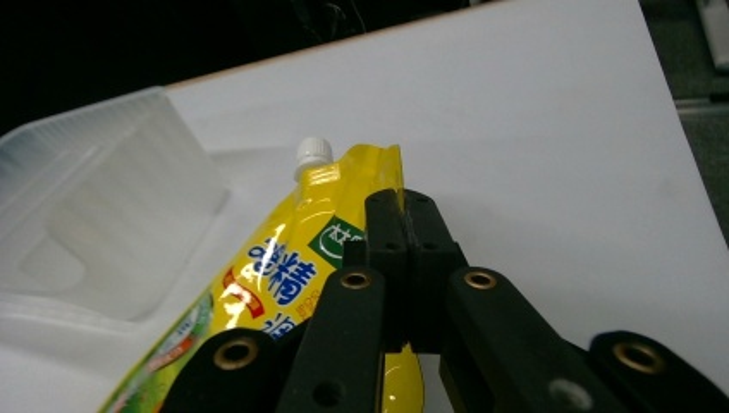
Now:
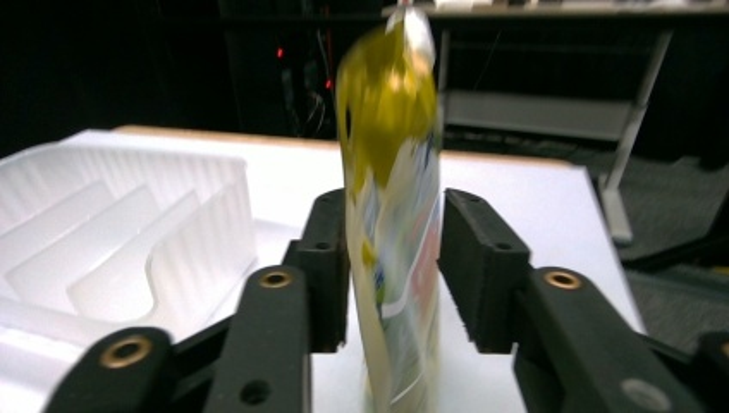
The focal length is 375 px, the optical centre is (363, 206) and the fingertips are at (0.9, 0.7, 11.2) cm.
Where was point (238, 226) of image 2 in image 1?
[181, 165]
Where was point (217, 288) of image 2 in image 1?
[176, 232]
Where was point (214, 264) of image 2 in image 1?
[158, 208]
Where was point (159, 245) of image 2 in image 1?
[60, 205]
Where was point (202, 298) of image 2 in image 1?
[156, 246]
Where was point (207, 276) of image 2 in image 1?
[152, 223]
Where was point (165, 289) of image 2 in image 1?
[93, 247]
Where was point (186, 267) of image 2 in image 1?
[115, 220]
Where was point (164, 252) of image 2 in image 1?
[72, 210]
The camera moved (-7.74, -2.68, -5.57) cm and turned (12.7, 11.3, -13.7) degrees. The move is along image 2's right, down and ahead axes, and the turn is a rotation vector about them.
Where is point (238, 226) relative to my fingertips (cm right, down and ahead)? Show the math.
In image 1: (181, 165)
Lens distortion: small
With the camera's turn undone = (181, 165) rotated by (-12.7, -11.3, 13.7) degrees = (90, 192)
Disparity in x = 90 - 238 = -148 px
Pixels from centre = 90 - 363 = -273 px
Depth = (focal length · move right - pixels from centre · move ahead) / disparity = (375 · (-7.74) - (-273) · (-5.57)) / (-148) = (-2902.5 - 1520.61) / (-148) = -4423.11 / (-148) = 29.9 cm
Right of the camera = (x - centre x) · depth / focal length = (238 - 363) · 29.9 / 375 = -10.0 cm
Down from the camera = (y - centre y) · depth / focal length = (226 - 206) · 29.9 / 375 = 1.6 cm
From the fingertips = (right, down, depth) - fingertips = (-10.0, 1.6, 29.9) - (0.9, 0.7, 11.2) = (-10.9, 0.9, 18.7) cm
Between the fingers? no
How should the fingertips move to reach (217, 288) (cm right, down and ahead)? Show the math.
In image 1: (176, 232)
Lens distortion: small
With the camera's turn undone = (176, 232) rotated by (-12.7, -11.3, 13.7) degrees = (53, 264)
Disparity in x = 53 - 217 = -164 px
Pixels from centre = 53 - 363 = -310 px
Depth = (focal length · move right - pixels from centre · move ahead) / disparity = (375 · (-7.74) - (-310) · (-5.57)) / (-164) = (-2902.5 - 1726.7) / (-164) = -4629.2 / (-164) = 28.2 cm
Right of the camera = (x - centre x) · depth / focal length = (217 - 363) · 28.2 / 375 = -11.0 cm
Down from the camera = (y - centre y) · depth / focal length = (288 - 206) · 28.2 / 375 = 6.2 cm
From the fingertips = (right, down, depth) - fingertips = (-11.0, 6.2, 28.2) - (0.9, 0.7, 11.2) = (-11.9, 5.5, 17.0) cm
Between the fingers? no
